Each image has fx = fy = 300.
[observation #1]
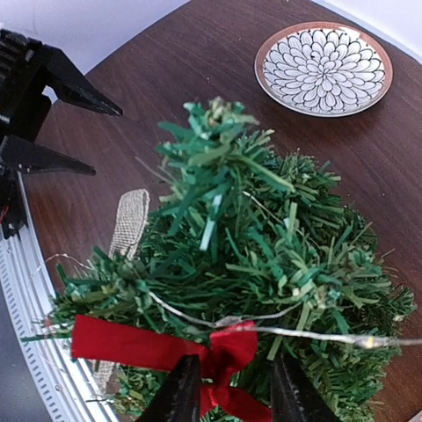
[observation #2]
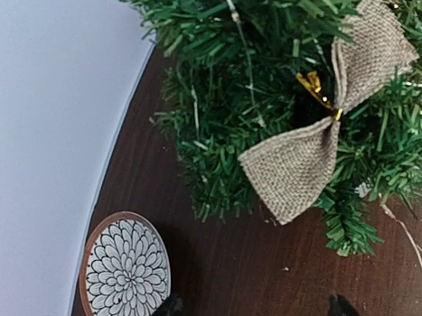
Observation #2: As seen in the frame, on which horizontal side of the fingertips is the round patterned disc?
left
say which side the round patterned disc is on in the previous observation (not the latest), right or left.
right
